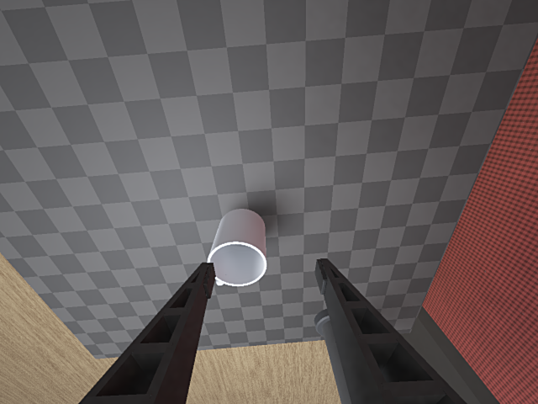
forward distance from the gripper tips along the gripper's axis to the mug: 17.2 cm.
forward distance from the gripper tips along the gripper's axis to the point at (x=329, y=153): 21.2 cm.
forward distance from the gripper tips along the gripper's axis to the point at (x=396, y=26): 21.8 cm.
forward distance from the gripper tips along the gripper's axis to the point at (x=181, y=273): 20.2 cm.
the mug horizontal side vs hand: Left.
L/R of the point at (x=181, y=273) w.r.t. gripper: Left.
